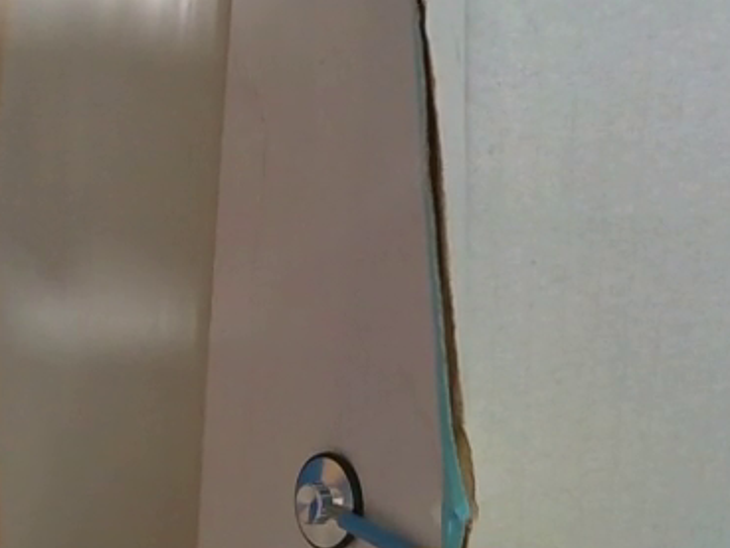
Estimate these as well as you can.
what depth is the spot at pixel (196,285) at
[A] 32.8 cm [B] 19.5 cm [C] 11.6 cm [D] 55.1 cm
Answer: D
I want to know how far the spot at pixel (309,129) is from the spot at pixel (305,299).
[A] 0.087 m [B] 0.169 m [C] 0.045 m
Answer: A
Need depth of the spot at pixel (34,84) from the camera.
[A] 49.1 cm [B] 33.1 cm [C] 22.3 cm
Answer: A
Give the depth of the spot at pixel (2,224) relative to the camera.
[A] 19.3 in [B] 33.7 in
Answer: A
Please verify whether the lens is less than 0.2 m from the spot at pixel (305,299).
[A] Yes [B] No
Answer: B
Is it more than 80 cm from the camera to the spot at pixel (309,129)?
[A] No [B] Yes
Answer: A
